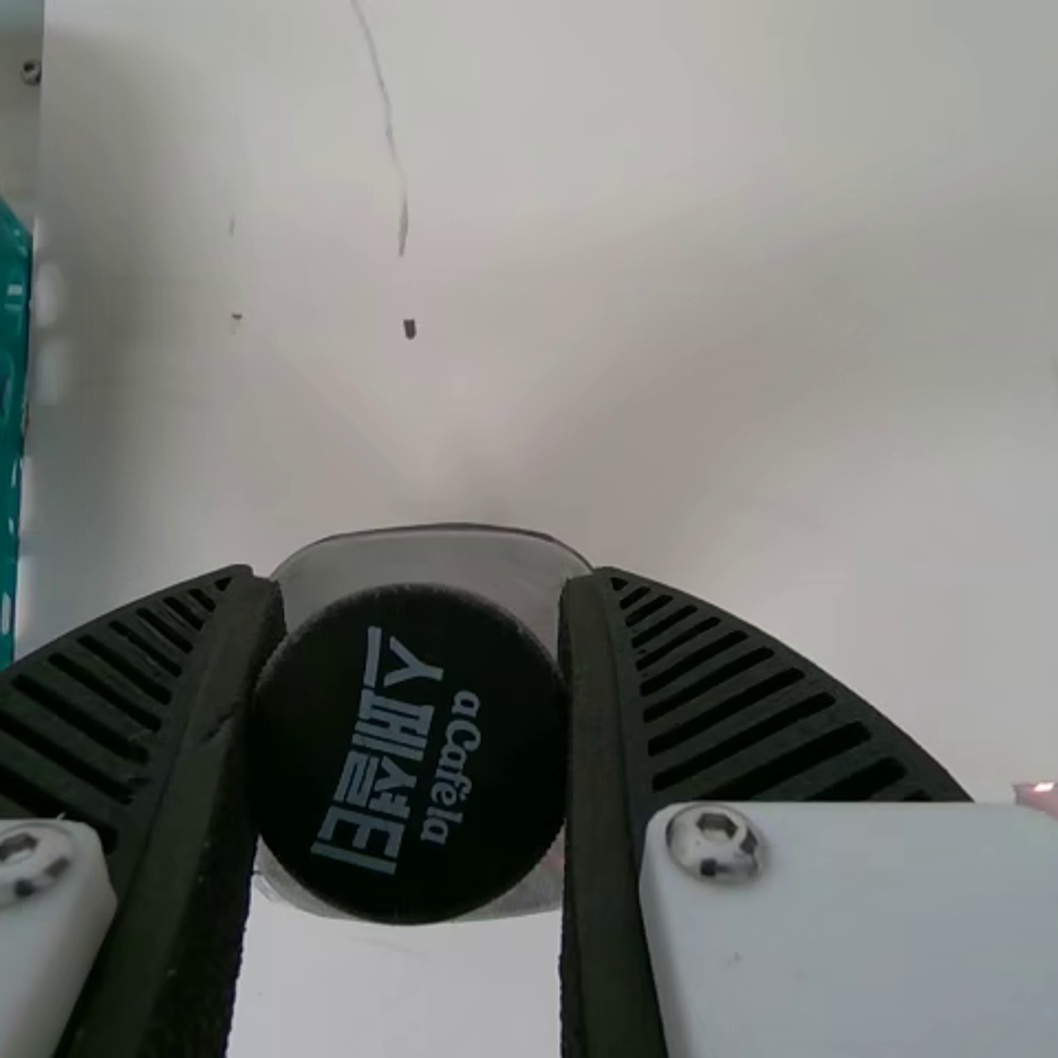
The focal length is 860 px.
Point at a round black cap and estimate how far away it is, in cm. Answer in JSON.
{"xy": [408, 715], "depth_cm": 10.2}
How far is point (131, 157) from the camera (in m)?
0.299
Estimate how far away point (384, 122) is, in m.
0.300
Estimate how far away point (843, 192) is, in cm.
29.5
